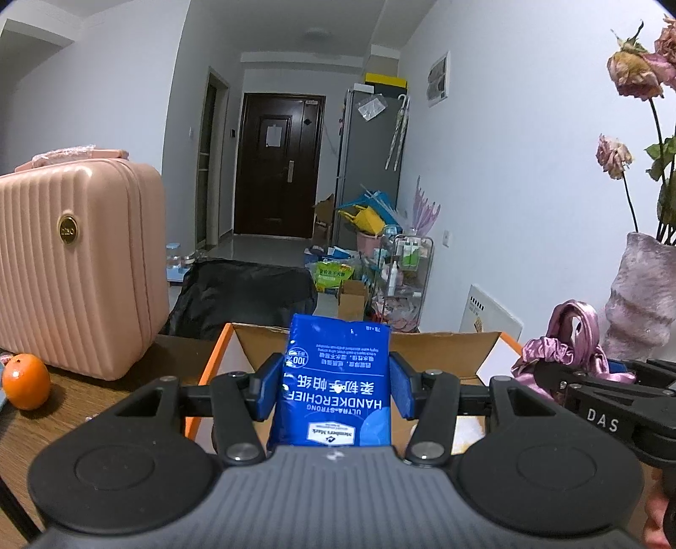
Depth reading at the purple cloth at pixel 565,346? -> 0.5 feet.
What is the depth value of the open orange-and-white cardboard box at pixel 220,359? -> 0.8 feet.
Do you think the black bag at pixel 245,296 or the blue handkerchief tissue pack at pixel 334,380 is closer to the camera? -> The blue handkerchief tissue pack.
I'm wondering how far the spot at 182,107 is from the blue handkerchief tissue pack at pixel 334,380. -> 9.6 feet.
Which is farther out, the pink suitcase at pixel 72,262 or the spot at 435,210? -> The spot at 435,210.
